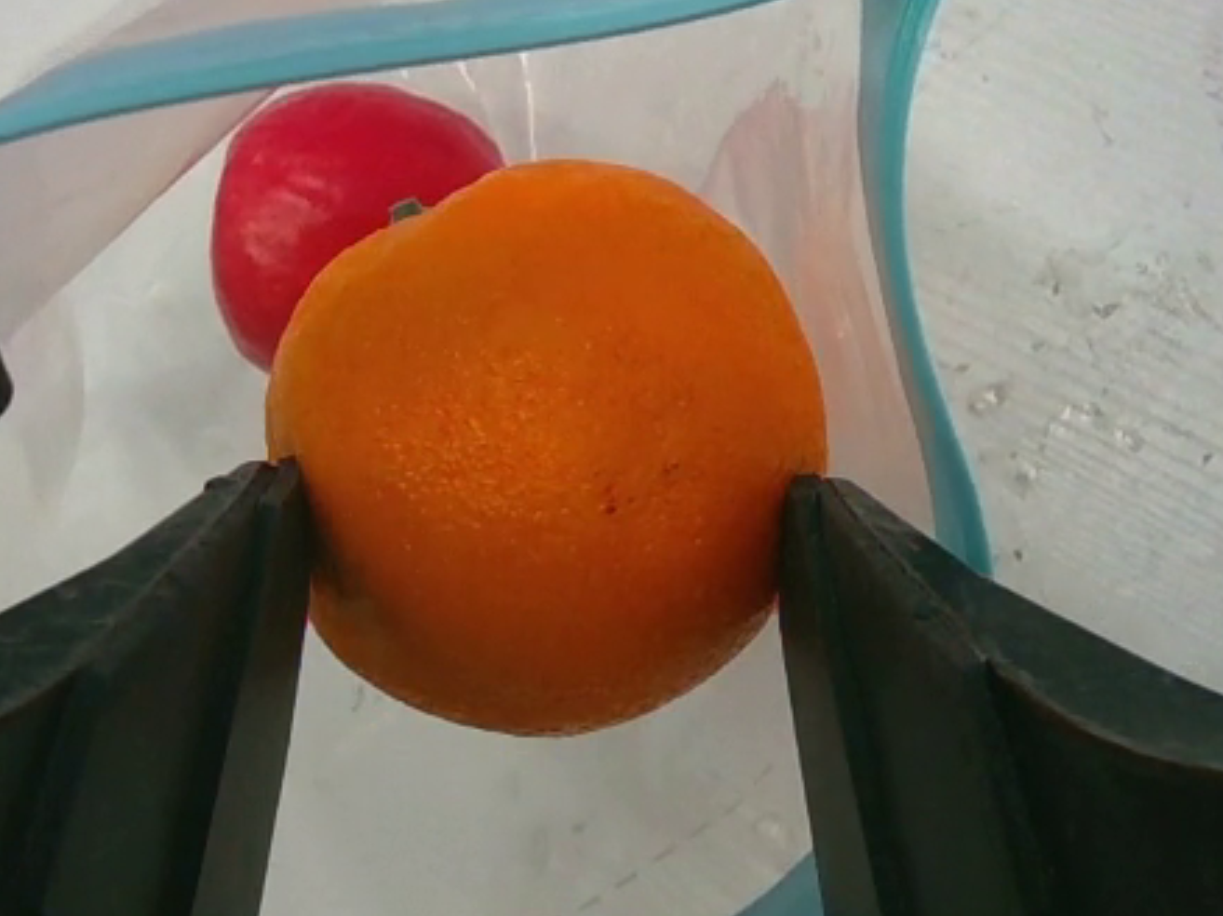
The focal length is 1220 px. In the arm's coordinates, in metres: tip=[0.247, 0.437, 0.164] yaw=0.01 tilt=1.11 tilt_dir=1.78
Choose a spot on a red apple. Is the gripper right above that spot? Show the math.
Red apple: at (344, 152)
Spot straight below the gripper: (544, 495)
Offset right in the picture ~ -0.082 m
Offset up in the picture ~ 0.084 m
Picture right, in the arm's axes = (cos(yaw), sin(yaw)) = (cos(0.01), sin(0.01)) = (1.000, 0.010)
Picture up, in the arm's axes = (-sin(yaw), cos(yaw)) = (-0.010, 1.000)
Move = offset right * picture right + offset up * picture up = -0.082 * (1.000, 0.010) + 0.084 * (-0.010, 1.000) = (-0.083, 0.083) m
New position = tip + move = (0.247, 0.437) + (-0.083, 0.083) = (0.164, 0.520) m
Distance to move = sqrt((-0.083)**2 + 0.083**2) = 0.117 m
Lined up (within 0.02 m)? 0.117 >= 0.02, so no
